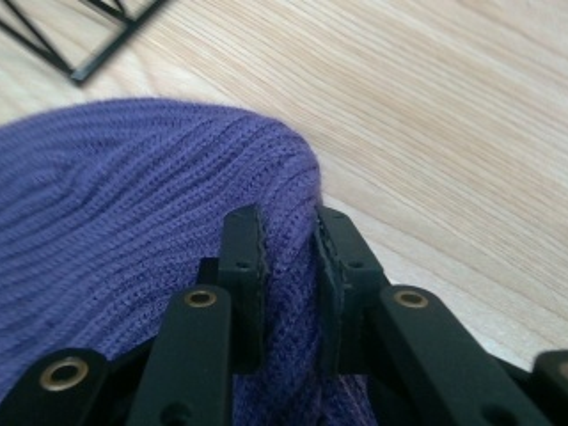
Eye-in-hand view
Camera distance of the spot at column 549, row 320?
(1) 4.9 inches (2) 18.1 inches (3) 9.4 inches
-> 1
Camera distance of the spot at column 180, row 105?
(1) 1.8 inches (2) 5.3 inches (3) 3.1 inches (4) 1.0 inches
-> 2
Camera distance of the spot at column 515, row 258?
(1) 7.3 inches (2) 14.8 inches (3) 5.1 inches (4) 10.4 inches
-> 3
Camera distance of the spot at column 263, row 169?
(1) 6.7 inches (2) 4.7 inches (3) 3.3 inches (4) 9.6 inches
-> 2
Camera distance of the spot at column 84, row 208?
(1) 4.6 inches (2) 7.6 inches
-> 1
Camera distance of the spot at column 444, row 174?
(1) 37.1 inches (2) 5.5 inches (3) 10.3 inches (4) 19.6 inches
-> 2
what is distance of the spot at column 130, row 260 to the camera
(1) 1.0 inches (2) 4.3 inches (3) 2.1 inches (4) 8.8 inches
-> 2
